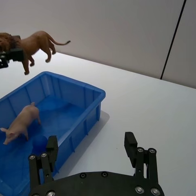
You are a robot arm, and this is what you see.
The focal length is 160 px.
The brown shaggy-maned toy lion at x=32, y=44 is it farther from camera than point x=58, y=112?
no
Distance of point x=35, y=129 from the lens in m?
0.341m
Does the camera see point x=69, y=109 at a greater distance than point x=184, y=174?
yes
